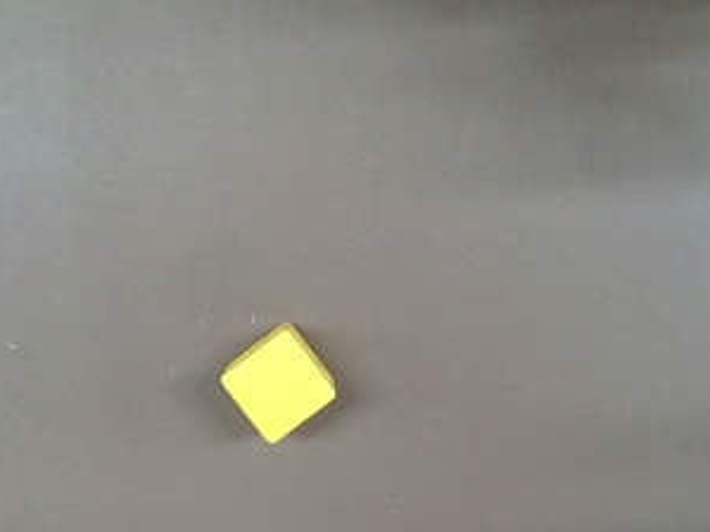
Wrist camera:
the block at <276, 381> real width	52 millimetres.
